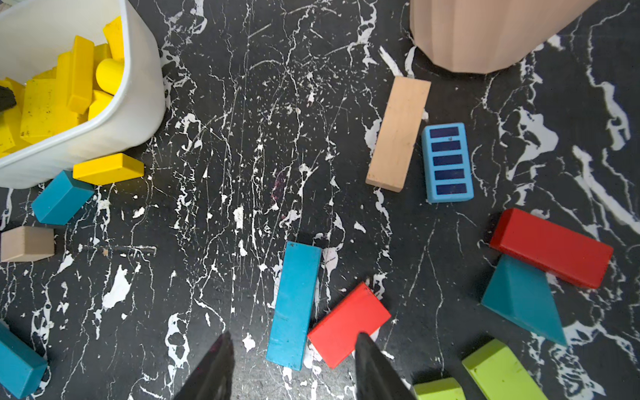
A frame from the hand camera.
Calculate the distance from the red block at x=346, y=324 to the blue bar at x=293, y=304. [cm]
4.2 cm

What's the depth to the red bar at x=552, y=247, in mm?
192 mm

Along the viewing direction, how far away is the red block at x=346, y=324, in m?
0.196 m

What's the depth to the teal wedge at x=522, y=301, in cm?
17.6 cm

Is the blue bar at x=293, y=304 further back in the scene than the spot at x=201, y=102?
No

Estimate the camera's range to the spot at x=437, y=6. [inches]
7.2 in

